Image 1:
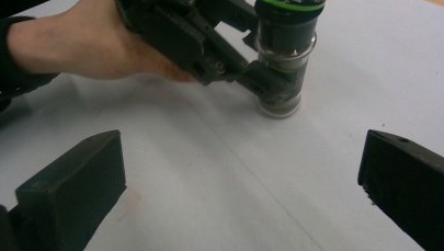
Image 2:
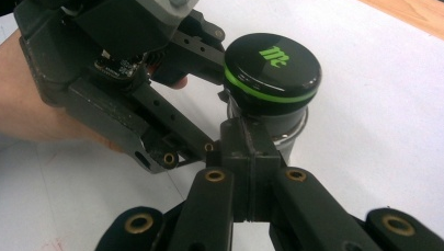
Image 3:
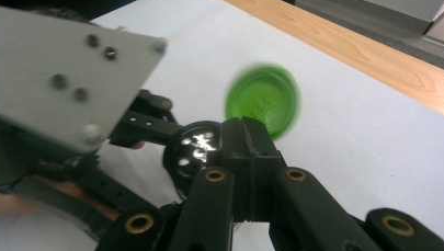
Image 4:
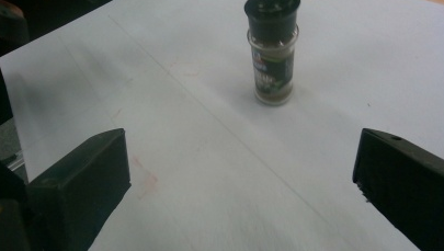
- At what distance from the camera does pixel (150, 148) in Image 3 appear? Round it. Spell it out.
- Twenty-five centimetres
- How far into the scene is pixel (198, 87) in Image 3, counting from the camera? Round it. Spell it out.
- Twenty-nine centimetres
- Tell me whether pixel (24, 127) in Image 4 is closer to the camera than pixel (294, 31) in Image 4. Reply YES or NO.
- NO
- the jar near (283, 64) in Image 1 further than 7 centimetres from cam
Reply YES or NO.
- YES
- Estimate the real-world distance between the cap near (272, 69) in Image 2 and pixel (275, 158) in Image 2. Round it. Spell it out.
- Three centimetres
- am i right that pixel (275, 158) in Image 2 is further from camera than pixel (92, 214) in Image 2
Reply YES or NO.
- NO
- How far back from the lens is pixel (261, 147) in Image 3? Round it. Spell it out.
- Ten centimetres
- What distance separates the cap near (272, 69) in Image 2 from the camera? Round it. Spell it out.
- Eight centimetres
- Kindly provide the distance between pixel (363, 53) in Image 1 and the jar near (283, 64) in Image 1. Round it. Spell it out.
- Fifteen centimetres
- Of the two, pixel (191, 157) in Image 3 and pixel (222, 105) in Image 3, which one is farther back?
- Pixel (222, 105) in Image 3
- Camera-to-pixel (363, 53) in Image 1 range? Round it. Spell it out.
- Twenty-five centimetres
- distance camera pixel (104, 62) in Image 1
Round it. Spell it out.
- Seventeen centimetres
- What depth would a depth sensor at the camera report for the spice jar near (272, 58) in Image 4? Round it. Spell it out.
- Twenty centimetres
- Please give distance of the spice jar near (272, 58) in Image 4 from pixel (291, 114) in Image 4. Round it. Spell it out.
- Seven centimetres
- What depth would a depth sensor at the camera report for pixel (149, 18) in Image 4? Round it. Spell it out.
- Forty centimetres
